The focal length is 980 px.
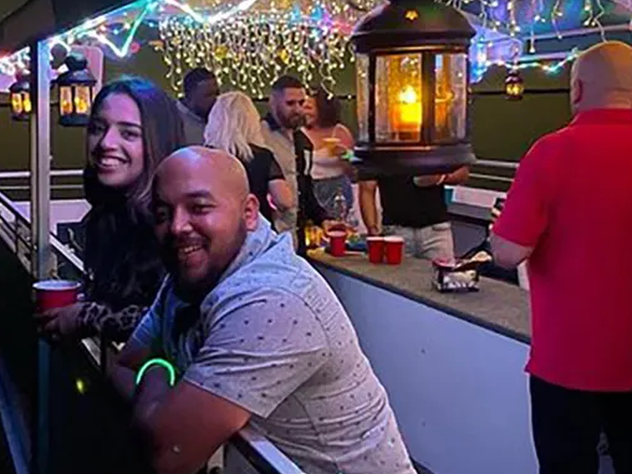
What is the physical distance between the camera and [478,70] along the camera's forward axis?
30.9ft

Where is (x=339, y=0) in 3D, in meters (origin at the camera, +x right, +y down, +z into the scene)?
(0.23, -2.35, 9.71)

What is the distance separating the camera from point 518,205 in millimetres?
2290

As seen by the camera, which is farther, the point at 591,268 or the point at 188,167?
the point at 591,268

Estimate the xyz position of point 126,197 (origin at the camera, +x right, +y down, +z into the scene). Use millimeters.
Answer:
(-504, -106, 2561)

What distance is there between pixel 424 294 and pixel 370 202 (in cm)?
151

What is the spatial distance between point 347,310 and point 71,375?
1.48 m

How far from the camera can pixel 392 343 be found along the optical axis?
383 centimetres

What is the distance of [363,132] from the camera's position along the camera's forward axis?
2.01 meters

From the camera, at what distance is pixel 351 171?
455 cm

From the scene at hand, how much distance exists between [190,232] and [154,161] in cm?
80

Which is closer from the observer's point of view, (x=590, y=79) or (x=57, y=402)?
(x=590, y=79)

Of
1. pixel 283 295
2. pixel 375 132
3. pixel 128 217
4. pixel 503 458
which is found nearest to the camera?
pixel 283 295

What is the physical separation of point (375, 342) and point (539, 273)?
1.68 m

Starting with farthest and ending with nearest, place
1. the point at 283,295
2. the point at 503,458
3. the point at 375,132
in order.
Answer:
the point at 503,458 > the point at 375,132 > the point at 283,295

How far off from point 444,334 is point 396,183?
46.1 inches

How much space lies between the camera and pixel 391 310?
3817mm

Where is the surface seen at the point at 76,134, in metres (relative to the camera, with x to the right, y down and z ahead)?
(-9.00, -3.84, 36.09)

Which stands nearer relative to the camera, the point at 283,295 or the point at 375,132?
the point at 283,295

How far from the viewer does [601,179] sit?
2.21 metres

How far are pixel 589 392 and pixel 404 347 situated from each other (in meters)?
1.49

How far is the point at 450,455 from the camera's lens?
348cm

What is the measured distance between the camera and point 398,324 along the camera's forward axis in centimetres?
377
